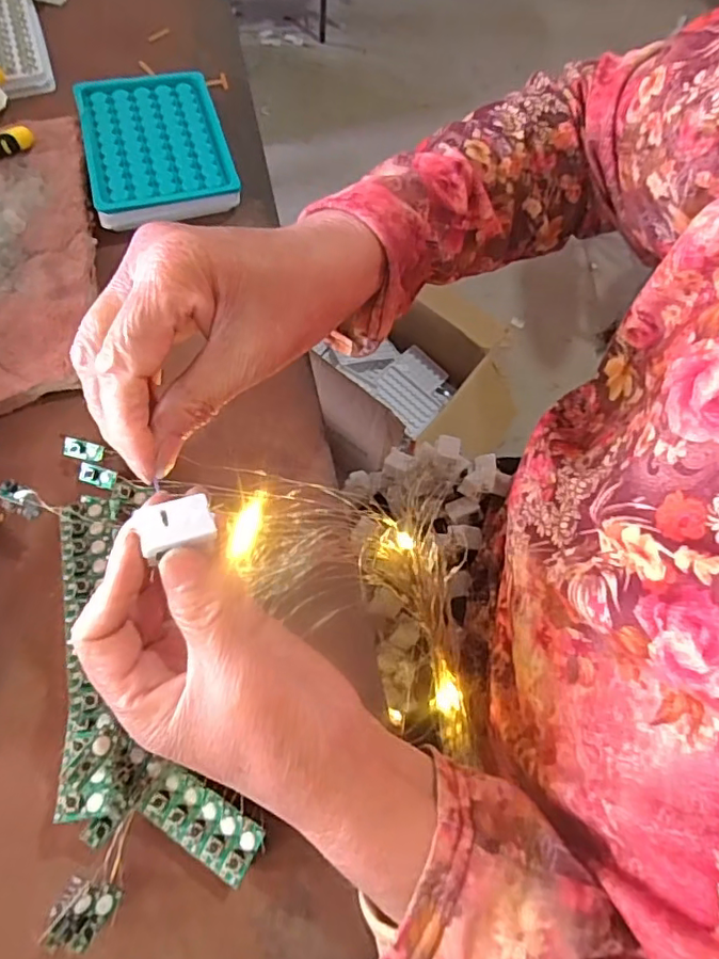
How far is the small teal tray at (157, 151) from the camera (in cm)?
43.1
